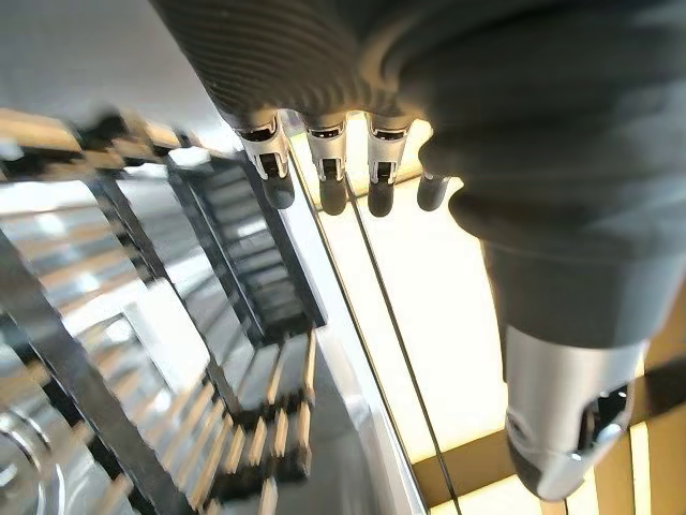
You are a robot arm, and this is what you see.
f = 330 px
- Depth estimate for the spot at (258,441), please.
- 23.4 cm.
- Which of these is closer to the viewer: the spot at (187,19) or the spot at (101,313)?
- The spot at (187,19).
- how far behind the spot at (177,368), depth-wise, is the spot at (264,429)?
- 3.8 cm.
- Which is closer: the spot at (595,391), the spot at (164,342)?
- The spot at (595,391).
